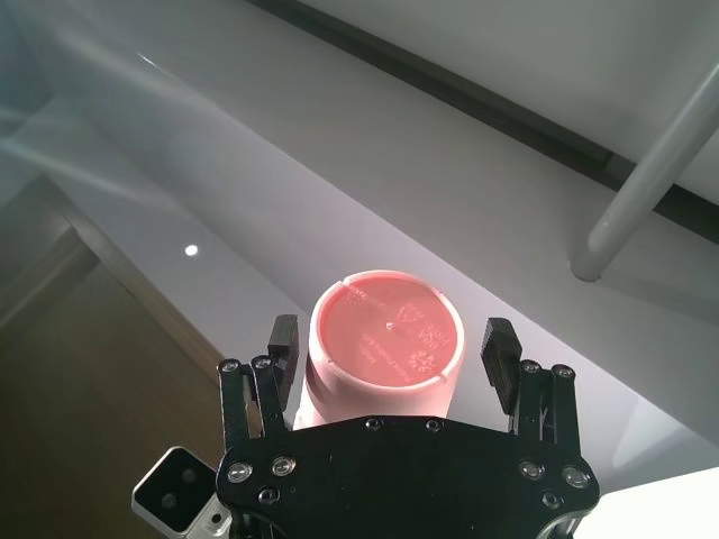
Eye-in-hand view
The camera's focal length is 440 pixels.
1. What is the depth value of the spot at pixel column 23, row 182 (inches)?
~62.0 inches
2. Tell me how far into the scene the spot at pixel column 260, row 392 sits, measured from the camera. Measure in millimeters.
~142 millimeters
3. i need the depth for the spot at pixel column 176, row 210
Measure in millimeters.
~1474 millimeters
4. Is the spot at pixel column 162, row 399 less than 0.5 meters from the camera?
no
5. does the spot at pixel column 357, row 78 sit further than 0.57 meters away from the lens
yes
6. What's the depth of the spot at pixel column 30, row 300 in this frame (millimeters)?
~1339 millimeters
